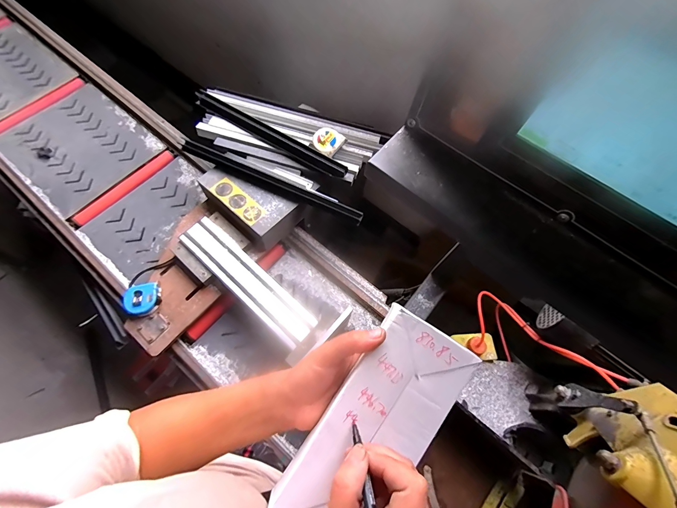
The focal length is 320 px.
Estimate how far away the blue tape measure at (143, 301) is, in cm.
69.3
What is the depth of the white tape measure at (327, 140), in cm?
76.9
